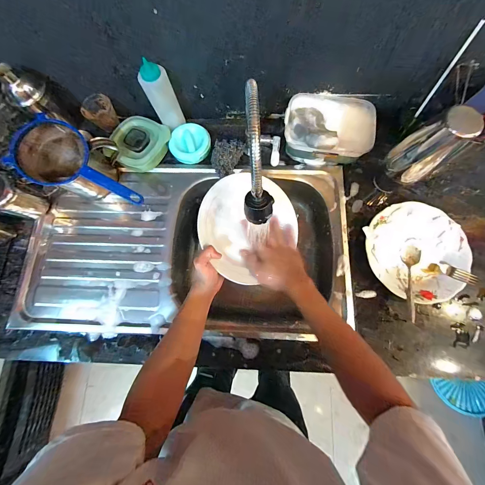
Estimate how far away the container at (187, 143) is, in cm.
66.7
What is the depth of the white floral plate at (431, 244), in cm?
57.2
